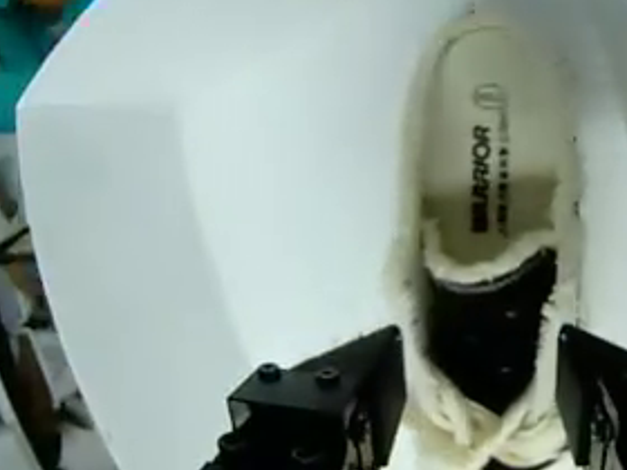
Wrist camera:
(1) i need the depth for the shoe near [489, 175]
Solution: Depth: 0.206 meters.
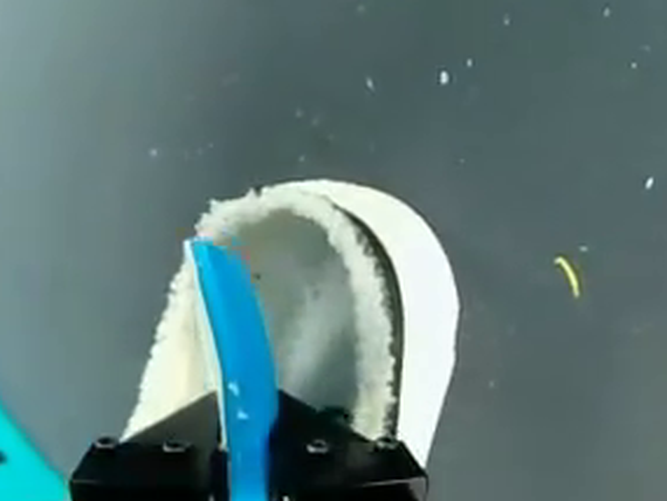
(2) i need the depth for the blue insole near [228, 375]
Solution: Depth: 0.099 meters.
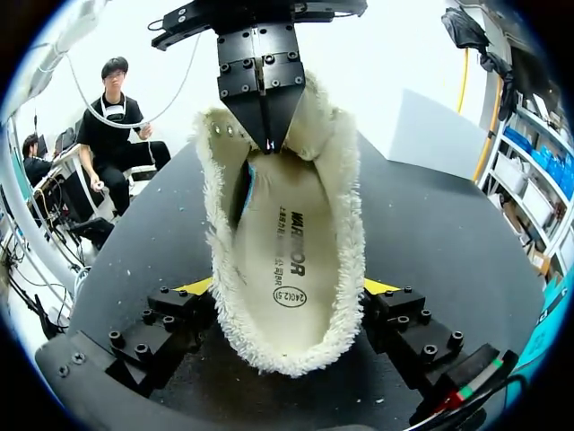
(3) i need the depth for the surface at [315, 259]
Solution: Depth: 0.101 meters.
